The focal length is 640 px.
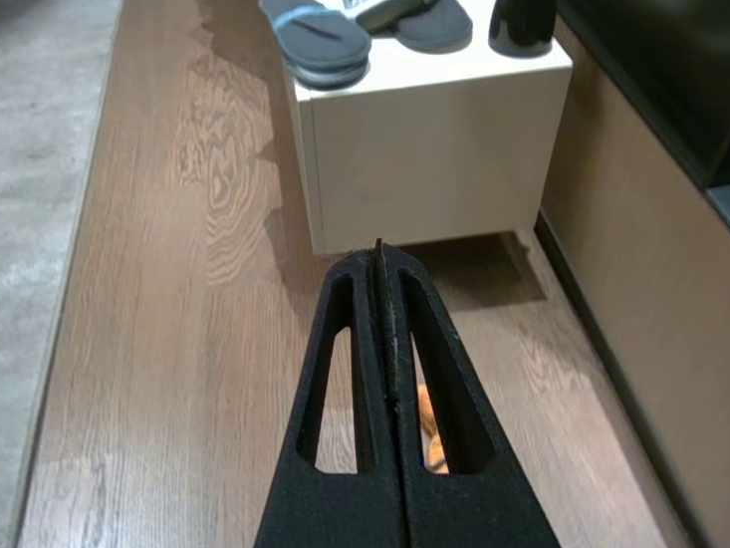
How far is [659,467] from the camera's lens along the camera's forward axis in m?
0.91

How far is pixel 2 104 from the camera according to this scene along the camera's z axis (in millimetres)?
1574

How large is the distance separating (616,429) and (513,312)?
0.832ft

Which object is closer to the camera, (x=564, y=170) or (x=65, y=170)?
(x=564, y=170)

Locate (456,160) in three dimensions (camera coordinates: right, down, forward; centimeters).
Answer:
(13.0, -16.9, 97.4)

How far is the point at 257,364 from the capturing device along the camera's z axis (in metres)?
1.03

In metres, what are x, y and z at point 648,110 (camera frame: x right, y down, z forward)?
(0.352, -0.206, 0.834)

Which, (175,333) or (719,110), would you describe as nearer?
(719,110)

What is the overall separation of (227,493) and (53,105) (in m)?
1.17

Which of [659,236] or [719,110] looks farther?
[659,236]

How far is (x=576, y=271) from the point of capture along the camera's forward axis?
3.582 feet

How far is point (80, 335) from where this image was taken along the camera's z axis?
3.523 ft

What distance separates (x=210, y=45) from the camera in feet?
5.77

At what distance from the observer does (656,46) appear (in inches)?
32.33

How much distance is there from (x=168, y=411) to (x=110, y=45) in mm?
1242

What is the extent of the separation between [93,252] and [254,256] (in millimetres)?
320

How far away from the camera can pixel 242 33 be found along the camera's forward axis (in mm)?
1801

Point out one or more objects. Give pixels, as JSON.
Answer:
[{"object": "cloth", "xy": [428, 422]}]
